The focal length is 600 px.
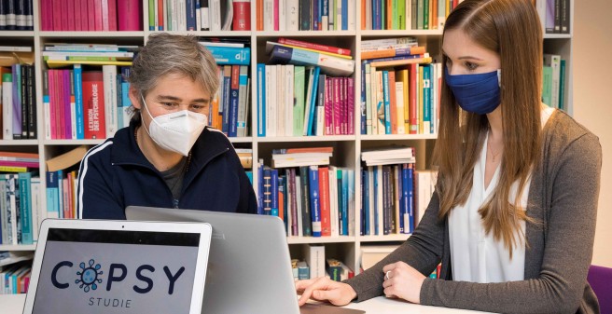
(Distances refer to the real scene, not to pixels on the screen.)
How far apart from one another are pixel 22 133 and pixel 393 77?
5.43 feet

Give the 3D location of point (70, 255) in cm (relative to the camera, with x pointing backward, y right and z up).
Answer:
(-115, -45, -19)

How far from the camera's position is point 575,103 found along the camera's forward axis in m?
3.16

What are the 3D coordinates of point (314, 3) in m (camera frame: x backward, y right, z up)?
(-2.72, 0.04, 0.69)

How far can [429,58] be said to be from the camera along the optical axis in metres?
2.79

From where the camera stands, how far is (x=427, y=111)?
2.80m

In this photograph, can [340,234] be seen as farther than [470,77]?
Yes

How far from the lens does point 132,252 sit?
3.67 ft

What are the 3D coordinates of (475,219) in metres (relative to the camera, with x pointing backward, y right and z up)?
(-1.48, 0.41, -0.15)

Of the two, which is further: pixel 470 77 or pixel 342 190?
pixel 342 190

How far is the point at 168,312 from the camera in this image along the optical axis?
1075 mm

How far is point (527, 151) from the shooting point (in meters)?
1.37

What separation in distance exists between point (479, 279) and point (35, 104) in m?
2.03

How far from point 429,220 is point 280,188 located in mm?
1260

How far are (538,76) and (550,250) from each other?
40 cm

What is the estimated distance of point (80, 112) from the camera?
266 centimetres

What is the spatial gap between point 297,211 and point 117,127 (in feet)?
2.93

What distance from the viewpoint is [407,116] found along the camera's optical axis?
9.20 ft

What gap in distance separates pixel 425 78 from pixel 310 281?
5.35 ft

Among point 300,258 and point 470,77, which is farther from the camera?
point 300,258

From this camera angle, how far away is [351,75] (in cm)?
281
